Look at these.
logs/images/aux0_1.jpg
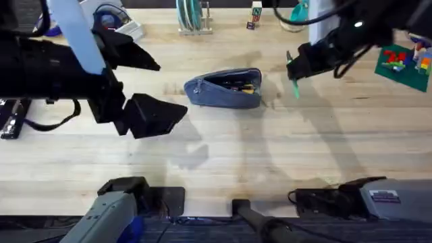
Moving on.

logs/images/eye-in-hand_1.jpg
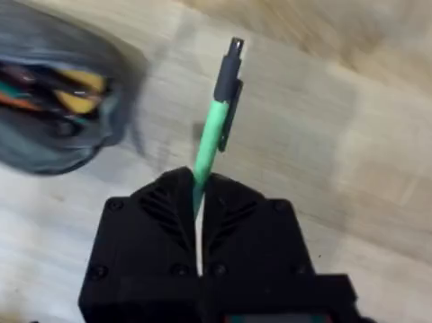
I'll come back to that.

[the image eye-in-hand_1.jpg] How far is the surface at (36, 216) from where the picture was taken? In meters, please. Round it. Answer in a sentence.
The estimated depth of the surface at (36, 216) from the camera is 0.33 metres.
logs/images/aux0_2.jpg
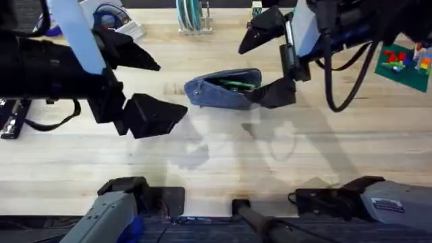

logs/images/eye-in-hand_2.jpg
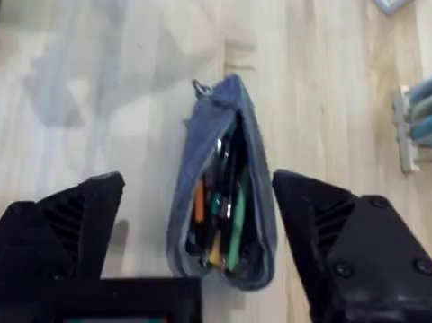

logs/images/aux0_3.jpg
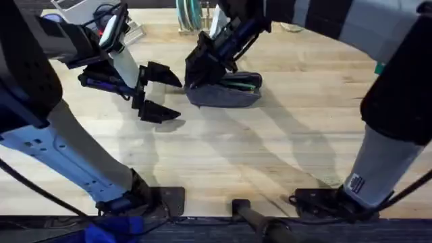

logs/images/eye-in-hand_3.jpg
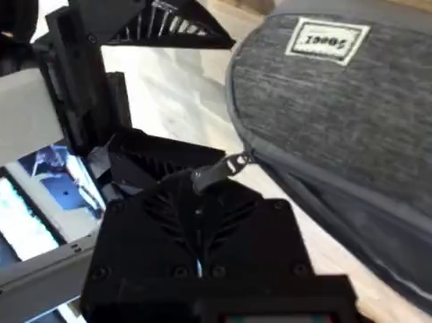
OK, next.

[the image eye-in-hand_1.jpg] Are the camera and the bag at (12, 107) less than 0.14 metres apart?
no
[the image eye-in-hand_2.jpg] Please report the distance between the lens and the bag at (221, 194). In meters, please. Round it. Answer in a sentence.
Looking through the camera, the bag at (221, 194) is about 0.36 metres away.
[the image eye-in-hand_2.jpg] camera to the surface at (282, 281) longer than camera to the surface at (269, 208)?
yes
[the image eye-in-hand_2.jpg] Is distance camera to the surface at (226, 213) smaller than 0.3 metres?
no
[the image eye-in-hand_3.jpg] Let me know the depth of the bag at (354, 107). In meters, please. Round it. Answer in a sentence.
The distance between the camera and the bag at (354, 107) comes out to 0.14 metres.
